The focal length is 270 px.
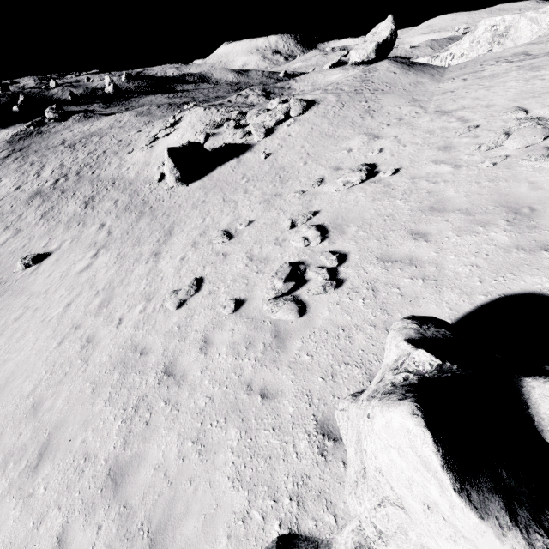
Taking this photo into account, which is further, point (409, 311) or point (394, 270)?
point (394, 270)

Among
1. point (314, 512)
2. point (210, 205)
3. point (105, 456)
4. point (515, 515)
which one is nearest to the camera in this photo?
point (515, 515)

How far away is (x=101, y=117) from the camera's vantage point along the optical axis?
46.3m

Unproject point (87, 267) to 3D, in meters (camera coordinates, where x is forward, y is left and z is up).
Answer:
(13.85, 9.41, 0.37)

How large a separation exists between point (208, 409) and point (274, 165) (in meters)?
13.1

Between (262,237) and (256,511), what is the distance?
25.1 ft

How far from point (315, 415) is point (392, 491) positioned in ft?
7.38

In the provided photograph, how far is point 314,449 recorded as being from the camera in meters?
4.27

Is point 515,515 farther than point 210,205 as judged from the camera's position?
No

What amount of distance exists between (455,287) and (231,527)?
18.3ft

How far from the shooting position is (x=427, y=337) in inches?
132

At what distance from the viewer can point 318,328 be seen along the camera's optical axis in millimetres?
5957

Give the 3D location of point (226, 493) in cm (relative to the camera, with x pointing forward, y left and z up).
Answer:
(429, 74, -342)

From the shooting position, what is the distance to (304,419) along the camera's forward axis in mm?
4652

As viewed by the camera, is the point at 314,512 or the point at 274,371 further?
the point at 274,371

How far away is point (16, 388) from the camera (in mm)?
8555

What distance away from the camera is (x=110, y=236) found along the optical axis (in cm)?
1594

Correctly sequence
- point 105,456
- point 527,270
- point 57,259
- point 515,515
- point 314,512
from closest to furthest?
point 515,515 → point 314,512 → point 527,270 → point 105,456 → point 57,259

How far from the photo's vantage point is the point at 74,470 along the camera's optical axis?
5668 mm

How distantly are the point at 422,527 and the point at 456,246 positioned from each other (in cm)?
551

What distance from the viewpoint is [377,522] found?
2.99 meters

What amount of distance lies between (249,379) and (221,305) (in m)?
2.59

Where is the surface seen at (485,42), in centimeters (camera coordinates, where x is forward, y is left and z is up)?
(1891, -1450, 1598)
